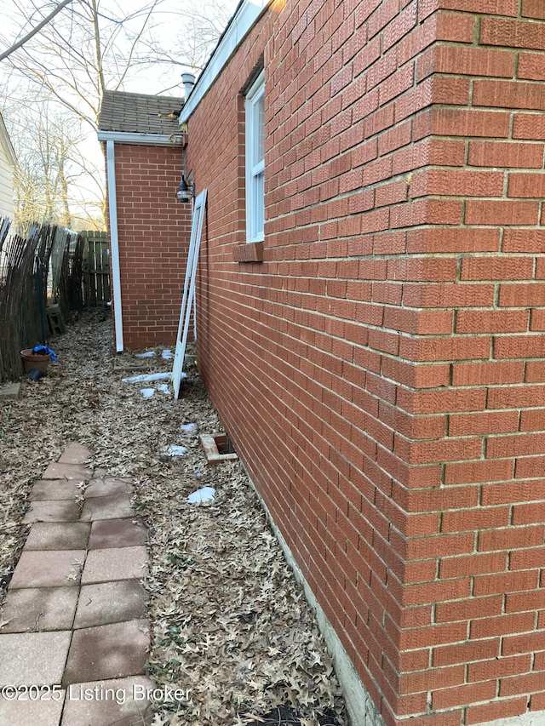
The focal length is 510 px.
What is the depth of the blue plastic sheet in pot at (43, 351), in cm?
748.8
